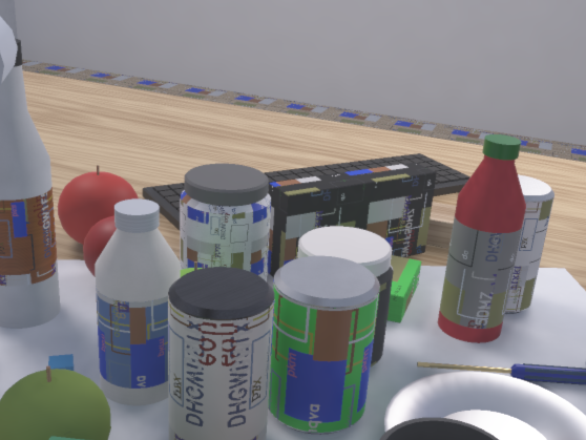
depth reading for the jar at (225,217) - 25.9 inches.
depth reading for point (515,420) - 22.2 inches.
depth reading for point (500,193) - 24.6 inches.
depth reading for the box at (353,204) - 30.1 inches.
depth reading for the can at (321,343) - 20.1 inches.
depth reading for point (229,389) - 18.6 inches.
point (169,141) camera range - 45.9 inches.
